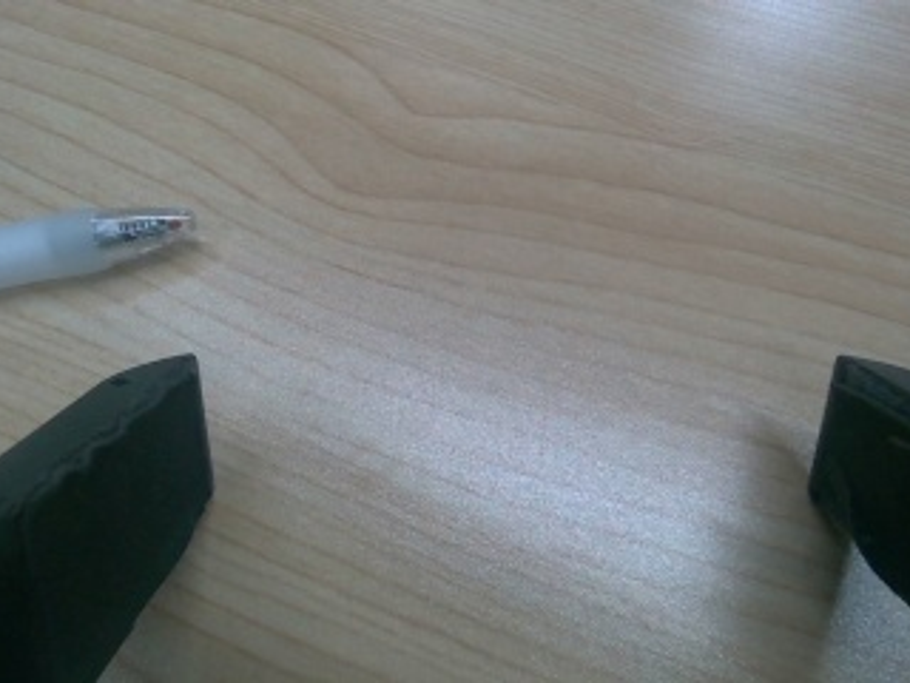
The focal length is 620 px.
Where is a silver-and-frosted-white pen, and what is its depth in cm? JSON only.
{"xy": [7, 257], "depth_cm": 10.6}
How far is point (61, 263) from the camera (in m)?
0.108
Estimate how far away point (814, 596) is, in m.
0.090
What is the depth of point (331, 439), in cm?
10.1
